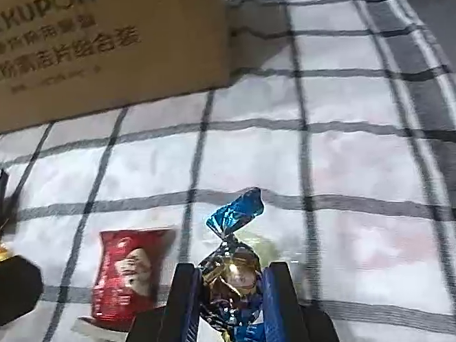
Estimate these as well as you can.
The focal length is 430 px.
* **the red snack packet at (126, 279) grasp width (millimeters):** 26
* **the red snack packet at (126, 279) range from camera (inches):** 7
